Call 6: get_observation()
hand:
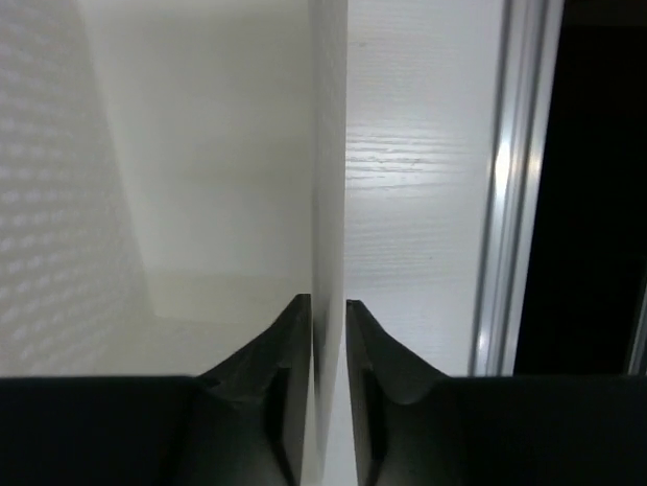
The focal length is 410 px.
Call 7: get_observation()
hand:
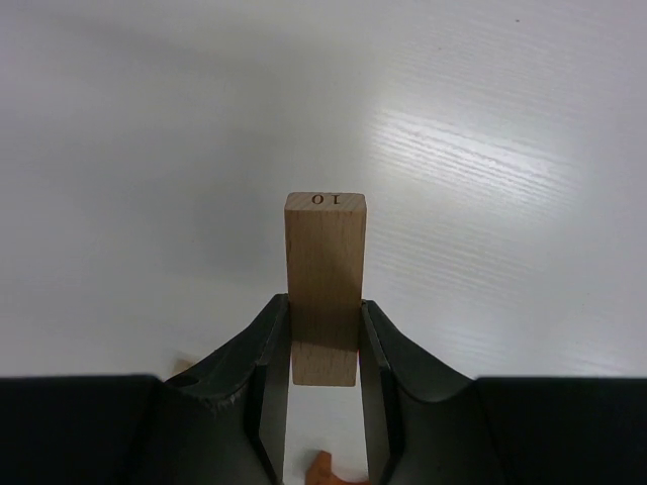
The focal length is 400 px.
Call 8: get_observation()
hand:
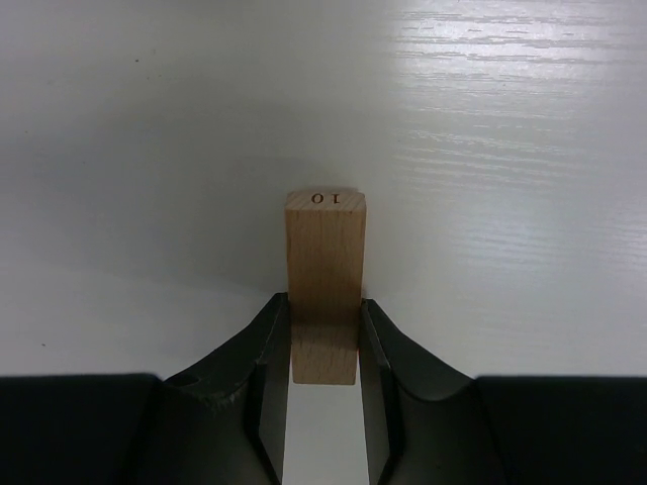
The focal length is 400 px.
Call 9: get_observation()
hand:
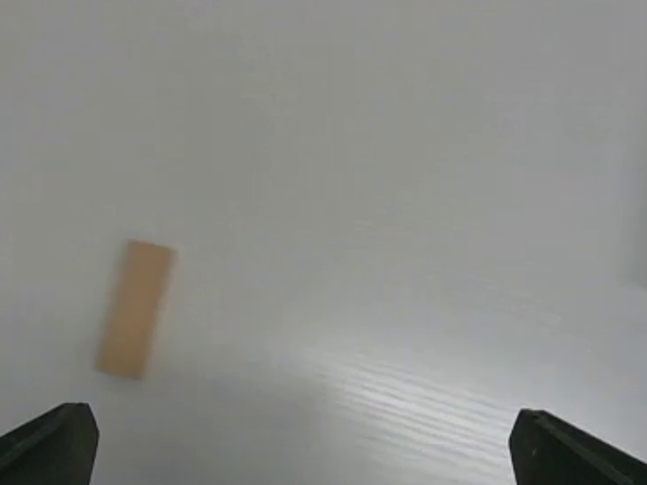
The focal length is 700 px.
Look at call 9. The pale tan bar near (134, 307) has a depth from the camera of 39.2 cm.
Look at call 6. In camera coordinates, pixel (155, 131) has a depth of 24.0 cm.
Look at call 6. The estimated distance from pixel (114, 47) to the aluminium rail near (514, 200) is 25.5 cm.
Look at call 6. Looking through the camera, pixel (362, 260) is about 27.1 cm away.
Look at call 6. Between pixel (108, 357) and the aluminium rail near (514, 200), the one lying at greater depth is the aluminium rail near (514, 200).
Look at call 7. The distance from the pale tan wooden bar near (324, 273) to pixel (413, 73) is 15.5 cm.
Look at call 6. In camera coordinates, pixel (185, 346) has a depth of 25.3 cm.
